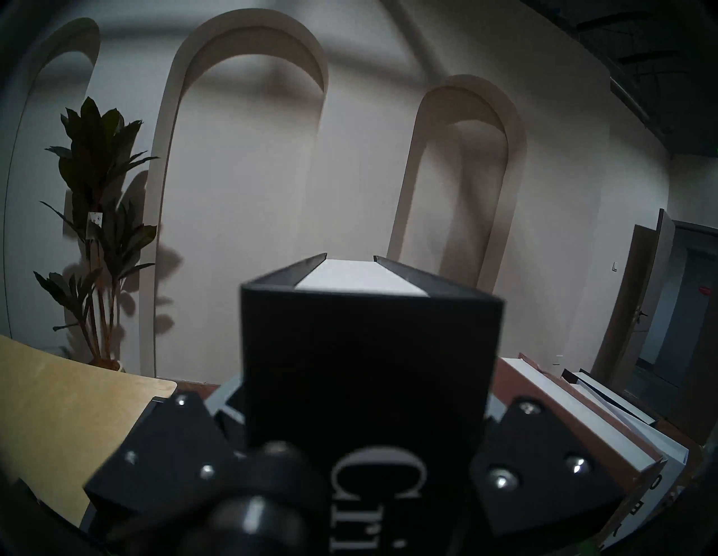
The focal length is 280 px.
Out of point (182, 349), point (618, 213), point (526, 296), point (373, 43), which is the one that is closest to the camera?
point (373, 43)

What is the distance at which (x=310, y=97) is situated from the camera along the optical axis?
1.441 metres

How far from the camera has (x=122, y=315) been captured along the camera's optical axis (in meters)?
1.311

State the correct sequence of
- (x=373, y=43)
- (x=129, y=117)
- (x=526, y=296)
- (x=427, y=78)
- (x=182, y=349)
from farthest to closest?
(x=526, y=296) > (x=182, y=349) > (x=427, y=78) > (x=373, y=43) > (x=129, y=117)

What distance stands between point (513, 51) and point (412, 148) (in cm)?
94.1

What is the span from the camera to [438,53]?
134.3 cm

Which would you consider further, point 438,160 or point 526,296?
point 526,296

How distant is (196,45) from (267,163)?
758mm

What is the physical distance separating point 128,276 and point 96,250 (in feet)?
0.686

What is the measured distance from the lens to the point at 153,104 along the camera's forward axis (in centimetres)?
111.8

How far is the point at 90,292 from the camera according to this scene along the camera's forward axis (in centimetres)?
110.0

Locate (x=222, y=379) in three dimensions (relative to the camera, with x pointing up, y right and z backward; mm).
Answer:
(-646, -863, -1696)

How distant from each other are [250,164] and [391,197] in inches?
31.68

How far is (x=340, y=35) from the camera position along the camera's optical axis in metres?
1.226

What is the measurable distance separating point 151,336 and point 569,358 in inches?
135.77

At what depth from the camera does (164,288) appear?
151.5cm

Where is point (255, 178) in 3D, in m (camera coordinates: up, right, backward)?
(0.570, -0.563, -1.483)

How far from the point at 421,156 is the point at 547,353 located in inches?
69.88

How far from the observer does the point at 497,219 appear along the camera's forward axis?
1.797 meters

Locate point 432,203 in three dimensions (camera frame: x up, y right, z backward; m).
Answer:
(0.496, 0.499, -1.742)

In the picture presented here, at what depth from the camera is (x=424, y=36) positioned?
130.3 centimetres

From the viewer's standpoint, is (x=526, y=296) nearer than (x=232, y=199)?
No

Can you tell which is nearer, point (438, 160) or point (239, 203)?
point (239, 203)
